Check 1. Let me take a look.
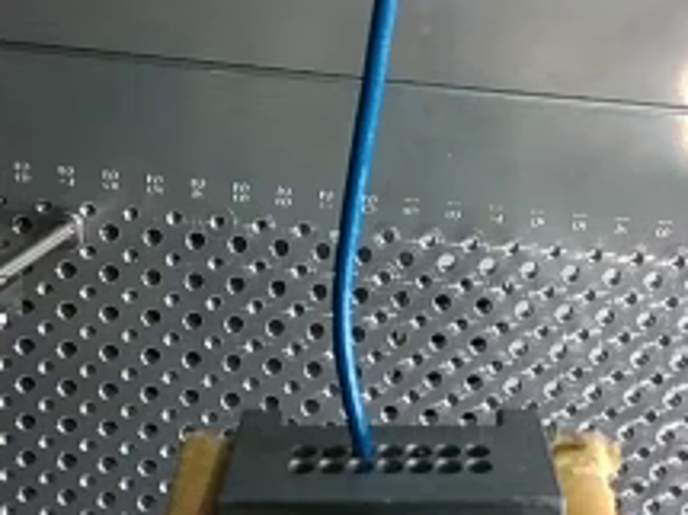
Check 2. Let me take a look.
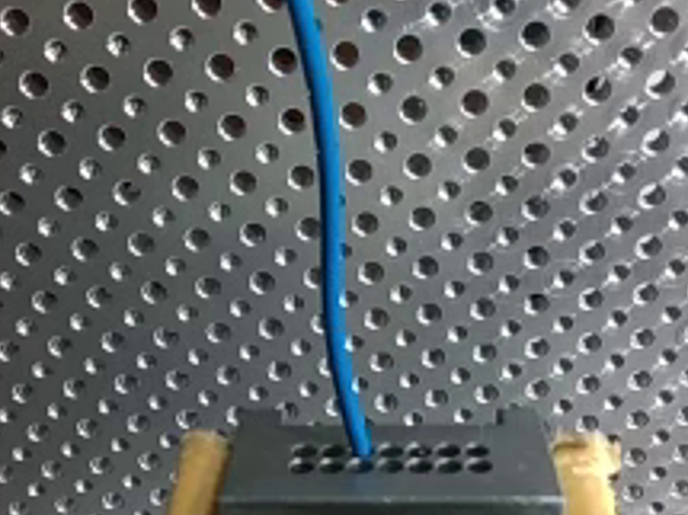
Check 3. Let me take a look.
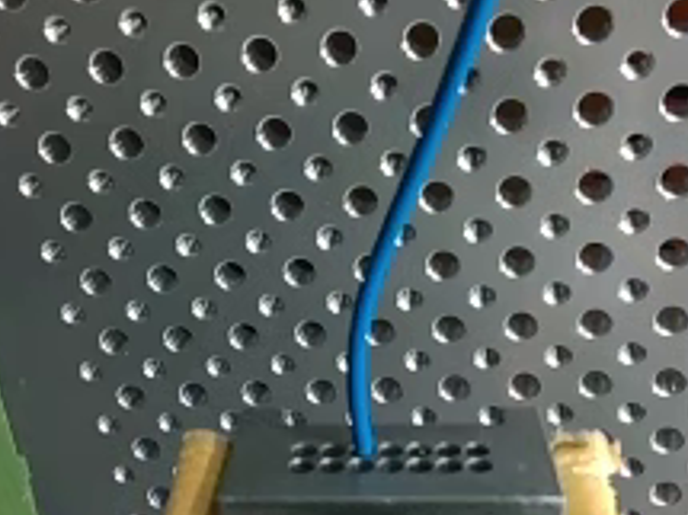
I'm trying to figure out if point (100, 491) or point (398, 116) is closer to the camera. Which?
Point (398, 116).

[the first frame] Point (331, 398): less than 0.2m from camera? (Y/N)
N.

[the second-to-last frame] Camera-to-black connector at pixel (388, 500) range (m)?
0.11m.

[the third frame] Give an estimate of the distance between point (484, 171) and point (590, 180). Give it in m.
0.03m.

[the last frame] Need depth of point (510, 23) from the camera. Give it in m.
0.23m.

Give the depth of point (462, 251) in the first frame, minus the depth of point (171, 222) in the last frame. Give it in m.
0.19m.

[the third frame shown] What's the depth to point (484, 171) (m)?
0.25m.

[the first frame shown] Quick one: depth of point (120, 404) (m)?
0.48m.

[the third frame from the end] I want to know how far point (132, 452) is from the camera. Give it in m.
0.49m.

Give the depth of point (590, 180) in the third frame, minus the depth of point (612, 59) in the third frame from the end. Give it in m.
-0.19m.

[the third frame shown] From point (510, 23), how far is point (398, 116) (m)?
0.03m.

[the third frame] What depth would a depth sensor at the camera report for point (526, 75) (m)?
0.23m.

